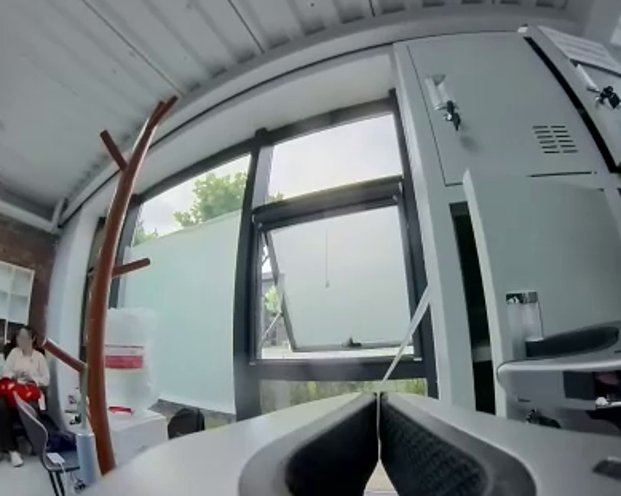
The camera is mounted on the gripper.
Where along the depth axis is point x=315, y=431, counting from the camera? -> about 0.07 m
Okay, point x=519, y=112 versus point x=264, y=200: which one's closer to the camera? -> point x=519, y=112
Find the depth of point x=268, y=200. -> about 1.67 m
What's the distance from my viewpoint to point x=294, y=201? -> about 1.44 m
